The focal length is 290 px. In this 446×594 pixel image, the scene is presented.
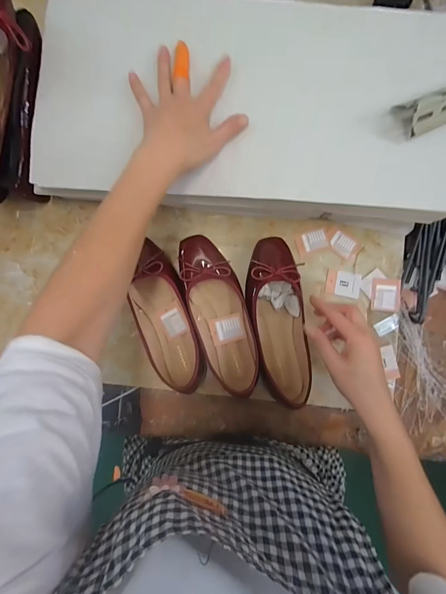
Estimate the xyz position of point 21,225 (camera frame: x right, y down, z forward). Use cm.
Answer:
(-31.7, -11.1, 46.5)

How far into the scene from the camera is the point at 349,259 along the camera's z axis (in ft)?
1.495

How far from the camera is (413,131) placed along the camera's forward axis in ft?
1.169

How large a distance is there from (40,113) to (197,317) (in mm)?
339

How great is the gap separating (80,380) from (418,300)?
0.472m

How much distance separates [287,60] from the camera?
0.436m

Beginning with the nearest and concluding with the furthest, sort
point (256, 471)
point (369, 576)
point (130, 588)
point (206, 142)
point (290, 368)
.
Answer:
1. point (130, 588)
2. point (369, 576)
3. point (256, 471)
4. point (206, 142)
5. point (290, 368)

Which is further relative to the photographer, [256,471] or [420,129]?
[420,129]

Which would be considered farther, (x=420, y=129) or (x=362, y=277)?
(x=362, y=277)

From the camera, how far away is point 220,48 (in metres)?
0.419

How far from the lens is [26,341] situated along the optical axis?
0.800 ft

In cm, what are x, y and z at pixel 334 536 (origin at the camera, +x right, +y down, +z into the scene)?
(9.5, 20.4, 24.7)

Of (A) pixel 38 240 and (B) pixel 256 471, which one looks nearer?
(B) pixel 256 471

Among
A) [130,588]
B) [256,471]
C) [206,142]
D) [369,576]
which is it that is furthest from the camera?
[206,142]

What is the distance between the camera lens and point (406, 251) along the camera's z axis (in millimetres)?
461

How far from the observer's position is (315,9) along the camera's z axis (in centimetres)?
40.0

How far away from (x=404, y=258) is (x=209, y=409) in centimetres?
38.6

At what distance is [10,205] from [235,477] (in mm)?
512

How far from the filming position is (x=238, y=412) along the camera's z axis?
0.448m

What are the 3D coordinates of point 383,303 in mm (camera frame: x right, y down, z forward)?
(245, 11, 446)

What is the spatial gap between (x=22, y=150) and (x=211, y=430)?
1.584 feet

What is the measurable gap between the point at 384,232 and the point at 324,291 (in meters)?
0.136

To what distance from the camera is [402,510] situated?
306 millimetres
